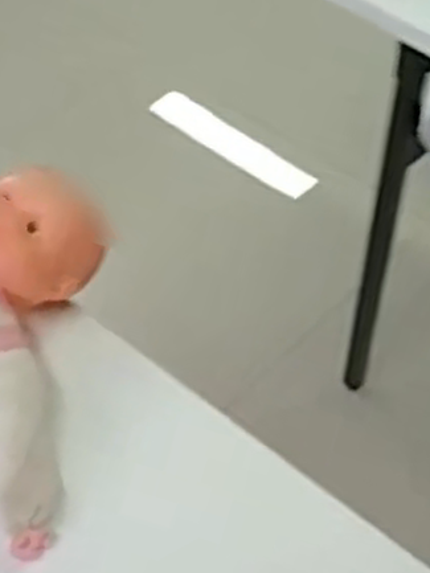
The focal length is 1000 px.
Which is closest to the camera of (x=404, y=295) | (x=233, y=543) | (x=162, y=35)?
(x=233, y=543)

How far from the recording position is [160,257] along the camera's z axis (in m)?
2.81

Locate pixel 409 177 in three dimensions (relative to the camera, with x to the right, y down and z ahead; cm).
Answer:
(33.8, -18.8, 175.4)

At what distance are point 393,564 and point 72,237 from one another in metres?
0.37

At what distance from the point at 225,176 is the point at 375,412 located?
3.786ft

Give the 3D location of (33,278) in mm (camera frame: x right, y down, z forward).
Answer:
(-149, -6, 824)

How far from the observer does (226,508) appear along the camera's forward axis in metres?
0.73

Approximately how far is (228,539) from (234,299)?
2138 millimetres

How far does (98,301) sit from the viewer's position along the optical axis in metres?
2.75

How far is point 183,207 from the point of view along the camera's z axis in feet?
9.16

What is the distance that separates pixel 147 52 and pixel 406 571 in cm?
208.7

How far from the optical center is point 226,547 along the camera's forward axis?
709 mm

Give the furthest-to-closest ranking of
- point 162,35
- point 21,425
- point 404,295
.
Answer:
point 162,35
point 404,295
point 21,425

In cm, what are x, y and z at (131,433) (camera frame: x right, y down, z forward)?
(-6.8, 11.9, 80.7)

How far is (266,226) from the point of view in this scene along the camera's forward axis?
2.83 m

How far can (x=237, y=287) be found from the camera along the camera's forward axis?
9.342 ft

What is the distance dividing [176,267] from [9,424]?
203.7cm

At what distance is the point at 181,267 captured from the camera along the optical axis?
110.67 inches

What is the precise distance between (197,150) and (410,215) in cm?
104.3

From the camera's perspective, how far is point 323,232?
282.6 centimetres

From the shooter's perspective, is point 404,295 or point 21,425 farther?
point 404,295

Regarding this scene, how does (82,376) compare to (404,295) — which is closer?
(82,376)
